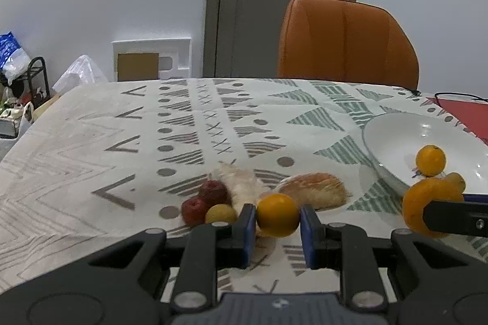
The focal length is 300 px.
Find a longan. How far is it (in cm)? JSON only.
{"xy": [220, 214], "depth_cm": 22.8}
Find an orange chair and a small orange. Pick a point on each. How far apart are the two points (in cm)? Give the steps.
Orange chair: at (345, 42), depth ≈ 85.5 cm
Small orange: at (278, 215), depth ≈ 14.5 cm
Offset across the image ≈ 38.0 cm
Depth offset = 85.5 − 14.5 = 71.0 cm
Straight-line distance = √(offset across the image² + depth offset²) = √(38.0² + 71.0²) = 80.5 cm
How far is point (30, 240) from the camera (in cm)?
17.9
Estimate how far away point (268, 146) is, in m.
0.340
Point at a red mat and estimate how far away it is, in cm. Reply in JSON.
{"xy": [486, 116], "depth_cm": 60.2}
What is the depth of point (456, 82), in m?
1.050
